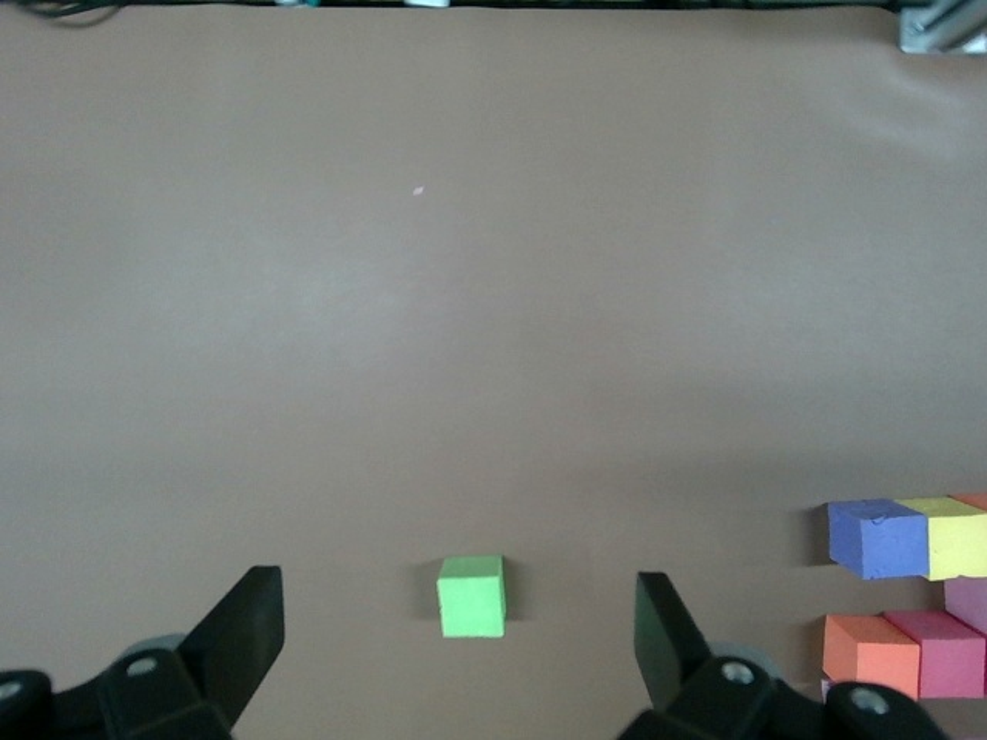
Printing this photo line by line beginning at the top, would the purple cube @ 879,538 start printing later than the orange block @ 869,651?
(A) yes
(B) no
(B) no
Splitting the image down the middle and listing items per half, on which half's list, left or right, does the purple cube @ 879,538 appear?
(A) left
(B) right
(B) right
If the yellow-green cube @ 471,581 and the purple cube @ 879,538 swapped places, on which side of the purple cube @ 879,538 would the yellow-green cube @ 471,581 then be in the image, right or left?
(A) left
(B) right
(B) right
Suppose the image is cut in two down the middle and only the right piece is saved. Is the orange block @ 869,651 in the saved piece?
(A) no
(B) yes
(B) yes
If the yellow cube @ 958,524 were pushed to the left in the image, would it end up nearer the photo's centre?
(A) no
(B) yes
(B) yes
Which side edge of the image is the yellow-green cube @ 471,581 not nearer to than the yellow cube @ 958,524, right or left?
(A) right
(B) left
(A) right
